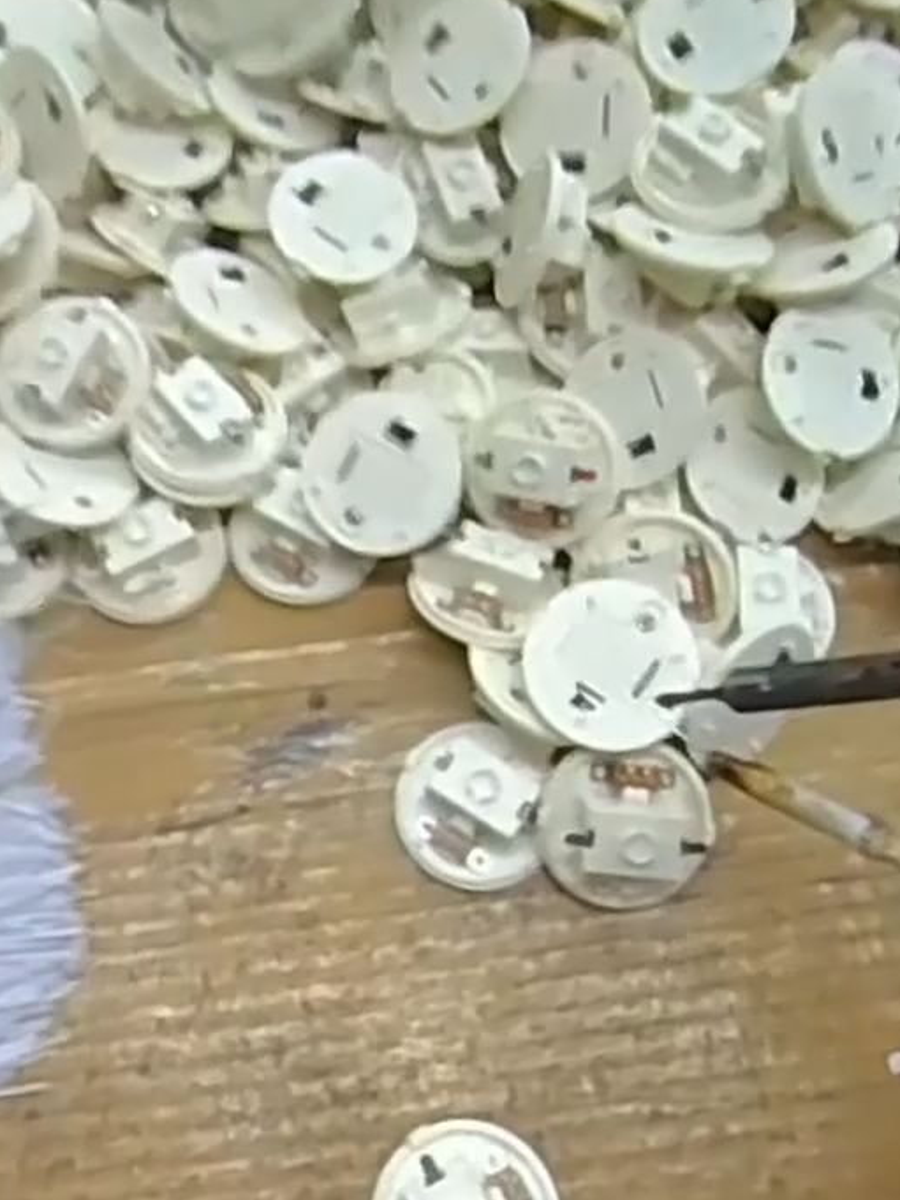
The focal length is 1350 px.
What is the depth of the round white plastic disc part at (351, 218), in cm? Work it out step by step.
Opposite edges: (266, 218), (419, 218)
True size ≈ 4.0 cm
Apparent size = 419 - 266 = 153 px
Depth = focal length × true size / apparent size = 1350 × 4.0 / 153 = 35.3 cm
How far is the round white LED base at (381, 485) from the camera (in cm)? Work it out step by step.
Opposite edges: (381, 390), (381, 559)
True size ≈ 4.2 cm
Apparent size = 559 - 390 = 169 px
Depth = focal length × true size / apparent size = 1350 × 4.2 / 169 = 33.6 cm
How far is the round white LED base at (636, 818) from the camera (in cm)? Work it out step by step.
Opposite edges: (535, 829), (715, 829)
True size ≈ 4.1 cm
Apparent size = 715 - 535 = 180 px
Depth = focal length × true size / apparent size = 1350 × 4.1 / 180 = 30.7 cm
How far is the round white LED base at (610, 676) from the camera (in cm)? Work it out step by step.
Opposite edges: (521, 665), (701, 665)
True size ≈ 4.1 cm
Apparent size = 701 - 521 = 180 px
Depth = focal length × true size / apparent size = 1350 × 4.1 / 180 = 30.7 cm
